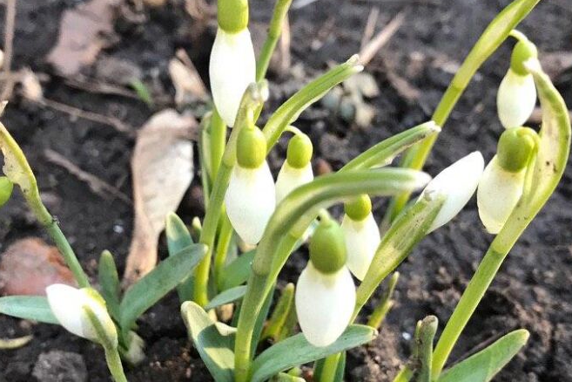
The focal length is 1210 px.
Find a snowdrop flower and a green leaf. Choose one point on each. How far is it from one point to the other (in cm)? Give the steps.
Snowdrop flower: pixel (325, 288), depth ≈ 16.0 cm
Green leaf: pixel (303, 352), depth ≈ 18.6 cm
Difference in the image plane ≈ 1.2 cm
Depth difference = 18.6 − 16.0 = 2.6 cm
Straight-line distance = √(difference in the image plane² + depth difference²) = √(1.2² + 2.6²) = 2.9 cm
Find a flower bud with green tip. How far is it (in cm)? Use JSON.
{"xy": [232, 52], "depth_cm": 17.6}
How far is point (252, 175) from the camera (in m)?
0.167
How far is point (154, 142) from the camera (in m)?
0.263
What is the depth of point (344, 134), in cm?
27.0
